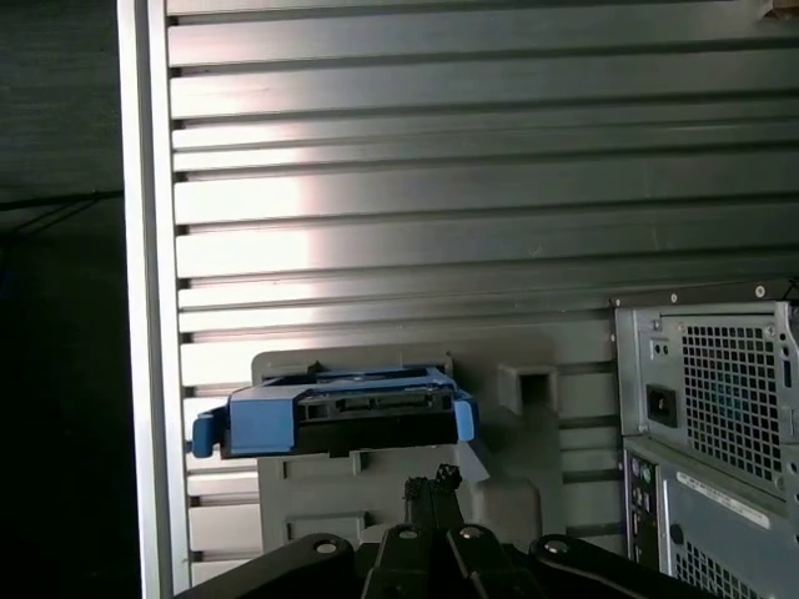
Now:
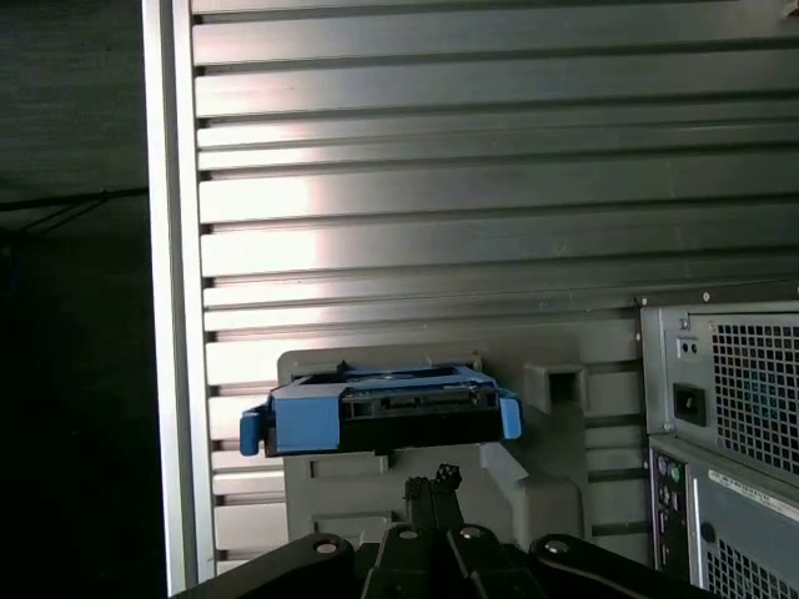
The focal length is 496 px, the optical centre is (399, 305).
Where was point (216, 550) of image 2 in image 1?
[191, 552]
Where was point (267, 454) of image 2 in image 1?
[223, 456]
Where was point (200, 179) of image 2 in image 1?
[175, 180]
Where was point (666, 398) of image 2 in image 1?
[639, 400]
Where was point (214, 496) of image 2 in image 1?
[188, 497]
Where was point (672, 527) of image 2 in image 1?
[644, 528]
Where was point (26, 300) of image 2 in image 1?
[19, 300]
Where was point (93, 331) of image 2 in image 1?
[85, 331]
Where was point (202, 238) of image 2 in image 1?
[178, 240]
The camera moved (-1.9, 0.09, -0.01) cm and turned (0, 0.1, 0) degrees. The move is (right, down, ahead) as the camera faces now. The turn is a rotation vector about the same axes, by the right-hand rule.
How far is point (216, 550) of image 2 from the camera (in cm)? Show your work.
Match in image 1: (191, 552)
Lens distortion: small
Without the rotation = (191, 552) rotated by (0, -0.1, 0) degrees = (190, 552)
Parallax in x = 190 - 216 = -26 px
Pixels from centre = 190 - 399 = -209 px
Depth = (focal length × move right - pixels from centre × move ahead) / parallax = (496 × (-1.9) - (-209) × (-0.01)) / (-26) = (-942.4 - 2.09) / (-26) = -944.49 / (-26) = 36.3 cm
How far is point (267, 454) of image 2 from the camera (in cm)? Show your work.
Match in image 1: (223, 456)
Lens distortion: small
Without the rotation = (223, 456) rotated by (0, -0.1, 0) degrees = (222, 456)
Parallax in x = 222 - 267 = -45 px
Pixels from centre = 222 - 399 = -177 px
Depth = (focal length × move right - pixels from centre × move ahead) / parallax = (496 × (-1.9) - (-177) × (-0.01)) / (-45) = (-942.4 - 1.77) / (-45) = -944.17 / (-45) = 21.0 cm
